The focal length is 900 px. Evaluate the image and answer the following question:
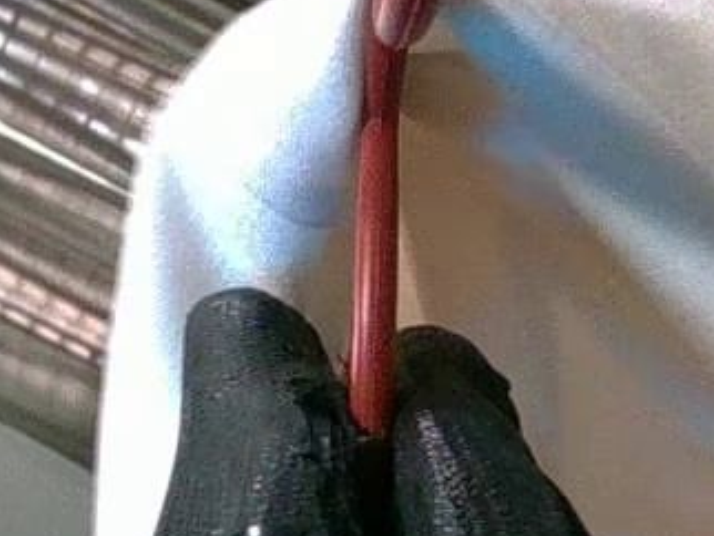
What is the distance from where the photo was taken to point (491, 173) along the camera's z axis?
0.111 metres

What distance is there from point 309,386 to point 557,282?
0.174 feet

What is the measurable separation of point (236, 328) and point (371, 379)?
0.014m

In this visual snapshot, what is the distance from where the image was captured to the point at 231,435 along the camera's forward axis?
68 millimetres

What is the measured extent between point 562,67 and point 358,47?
0.084ft

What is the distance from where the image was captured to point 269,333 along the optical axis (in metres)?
0.083

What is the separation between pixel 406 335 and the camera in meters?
0.095

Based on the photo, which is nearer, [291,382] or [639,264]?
[291,382]

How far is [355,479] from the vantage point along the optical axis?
0.226 ft

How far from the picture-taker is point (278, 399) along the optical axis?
71 mm

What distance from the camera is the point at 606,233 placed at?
116mm

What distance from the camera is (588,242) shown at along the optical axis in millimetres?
116

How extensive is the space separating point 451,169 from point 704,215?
3.2 centimetres

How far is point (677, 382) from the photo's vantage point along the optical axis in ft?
0.400

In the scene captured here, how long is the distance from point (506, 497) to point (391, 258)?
0.097 ft

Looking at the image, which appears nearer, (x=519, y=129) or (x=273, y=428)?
(x=273, y=428)

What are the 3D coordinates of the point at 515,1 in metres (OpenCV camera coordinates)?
(0.018, -0.030, 0.105)

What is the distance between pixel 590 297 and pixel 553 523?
0.057 m

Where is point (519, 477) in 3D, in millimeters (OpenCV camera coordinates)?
(12, 16, 68)

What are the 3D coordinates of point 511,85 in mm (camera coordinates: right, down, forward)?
(18, -21, 107)
